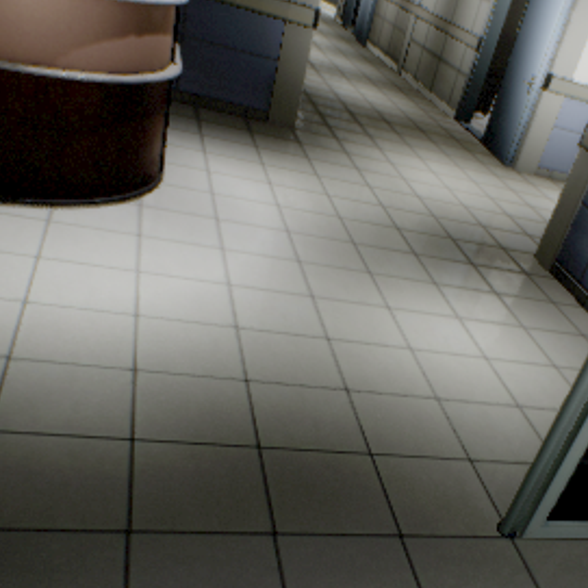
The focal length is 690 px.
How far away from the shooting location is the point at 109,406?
293 cm

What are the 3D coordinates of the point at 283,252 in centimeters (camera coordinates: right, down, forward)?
(-5, -24, 482)

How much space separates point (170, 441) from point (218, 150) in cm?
414

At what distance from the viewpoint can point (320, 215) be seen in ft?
18.6

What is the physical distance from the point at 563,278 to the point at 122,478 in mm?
4231

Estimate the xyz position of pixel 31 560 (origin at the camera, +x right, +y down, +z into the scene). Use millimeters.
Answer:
(-808, 833, 2145)

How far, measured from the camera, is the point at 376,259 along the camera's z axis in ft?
16.8

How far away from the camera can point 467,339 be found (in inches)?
168

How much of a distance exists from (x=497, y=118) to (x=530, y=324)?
545 cm

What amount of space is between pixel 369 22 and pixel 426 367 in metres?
13.1

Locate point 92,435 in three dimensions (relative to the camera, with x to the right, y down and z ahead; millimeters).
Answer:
(-771, 560, 2744)

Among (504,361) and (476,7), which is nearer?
(504,361)

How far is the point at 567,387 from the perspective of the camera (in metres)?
3.99

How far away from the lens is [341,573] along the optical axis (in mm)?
2316

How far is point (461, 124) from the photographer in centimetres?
1085

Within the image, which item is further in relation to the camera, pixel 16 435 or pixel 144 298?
pixel 144 298

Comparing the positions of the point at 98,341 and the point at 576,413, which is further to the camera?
the point at 98,341

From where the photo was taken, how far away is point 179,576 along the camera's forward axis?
219 centimetres

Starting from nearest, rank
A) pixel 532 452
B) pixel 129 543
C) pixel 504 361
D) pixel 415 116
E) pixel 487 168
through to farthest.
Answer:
pixel 129 543 < pixel 532 452 < pixel 504 361 < pixel 487 168 < pixel 415 116

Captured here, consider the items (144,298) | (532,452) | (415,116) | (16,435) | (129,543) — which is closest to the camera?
(129,543)

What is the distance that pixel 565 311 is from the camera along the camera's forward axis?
5098 millimetres

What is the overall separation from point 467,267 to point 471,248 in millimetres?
504

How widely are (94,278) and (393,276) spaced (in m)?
2.01
